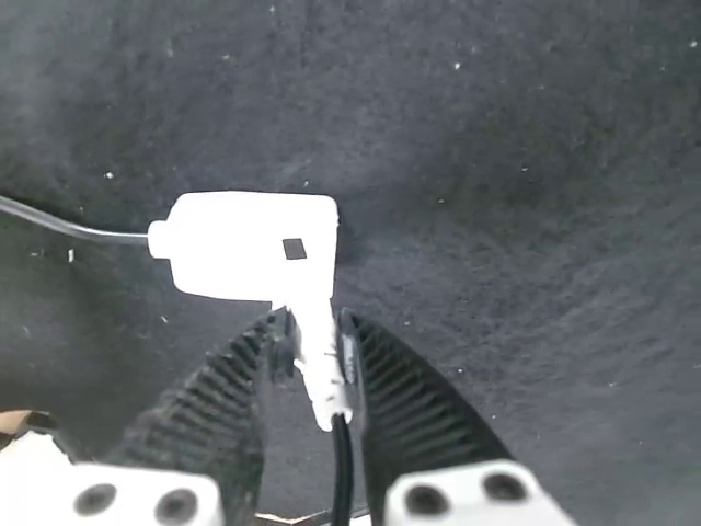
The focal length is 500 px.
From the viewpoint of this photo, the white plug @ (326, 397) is 12 cm away.
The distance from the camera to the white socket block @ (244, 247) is 14 cm.
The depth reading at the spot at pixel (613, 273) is 16 cm.
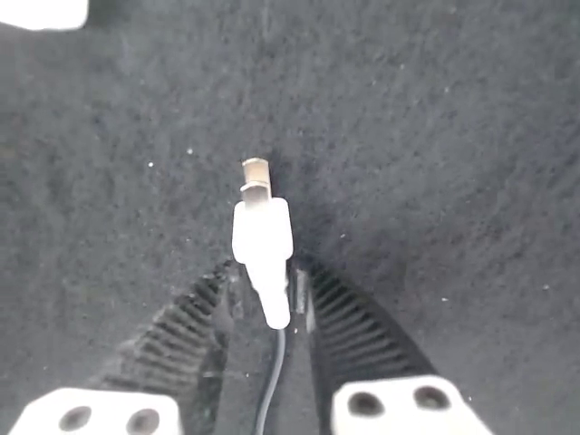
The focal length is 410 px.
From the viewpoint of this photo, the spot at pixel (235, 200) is 11 cm away.
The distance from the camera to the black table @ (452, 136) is 11 cm.
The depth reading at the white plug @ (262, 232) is 10 cm.
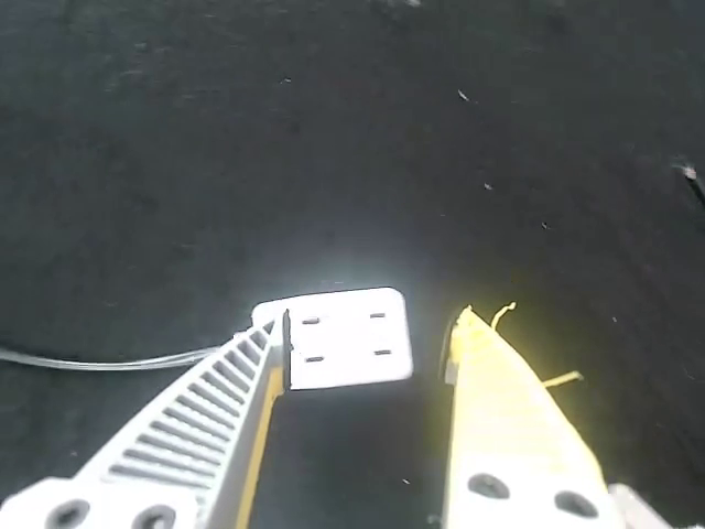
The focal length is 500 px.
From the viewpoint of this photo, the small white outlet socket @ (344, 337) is 17 cm away.
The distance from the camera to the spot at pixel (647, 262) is 21 cm.
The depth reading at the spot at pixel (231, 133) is 20 cm.
